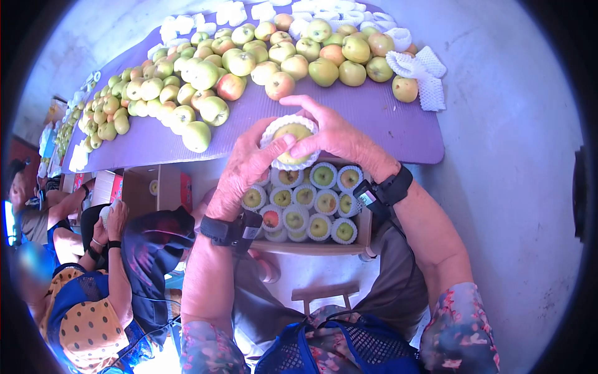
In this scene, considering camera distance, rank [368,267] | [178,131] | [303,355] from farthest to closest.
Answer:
1. [368,267]
2. [178,131]
3. [303,355]

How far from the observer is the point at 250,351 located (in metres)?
0.285

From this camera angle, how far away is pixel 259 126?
0.262 m

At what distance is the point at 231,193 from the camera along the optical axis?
0.766 feet

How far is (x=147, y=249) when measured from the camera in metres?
0.362

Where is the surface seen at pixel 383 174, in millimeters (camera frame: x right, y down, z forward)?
(112, -25, 231)

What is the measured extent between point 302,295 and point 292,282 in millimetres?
67

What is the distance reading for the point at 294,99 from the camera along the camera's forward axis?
256 mm

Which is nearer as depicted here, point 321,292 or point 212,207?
point 212,207

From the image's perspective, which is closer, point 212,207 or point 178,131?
point 212,207

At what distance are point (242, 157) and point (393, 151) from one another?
0.939 feet

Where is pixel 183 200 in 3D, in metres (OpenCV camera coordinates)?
(-0.477, 0.028, 0.705)

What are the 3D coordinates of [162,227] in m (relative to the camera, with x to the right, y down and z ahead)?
(-0.368, 0.092, 0.424)

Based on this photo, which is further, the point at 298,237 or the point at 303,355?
the point at 298,237

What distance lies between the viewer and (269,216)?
587 mm

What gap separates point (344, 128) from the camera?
0.756 ft

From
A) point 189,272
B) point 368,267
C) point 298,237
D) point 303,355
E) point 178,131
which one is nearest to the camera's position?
point 303,355

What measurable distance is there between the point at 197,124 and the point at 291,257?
0.584m

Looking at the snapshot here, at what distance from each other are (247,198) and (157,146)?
321 millimetres

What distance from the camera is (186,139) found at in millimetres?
321

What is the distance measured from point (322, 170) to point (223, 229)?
1.339 ft

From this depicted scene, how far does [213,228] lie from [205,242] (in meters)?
0.025

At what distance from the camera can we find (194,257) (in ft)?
0.757
